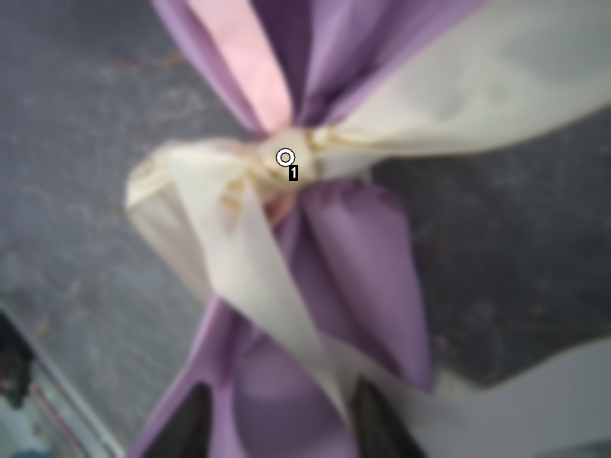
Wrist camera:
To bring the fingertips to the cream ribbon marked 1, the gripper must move 2 mm to the right, 67 mm up and 12 mm forward.
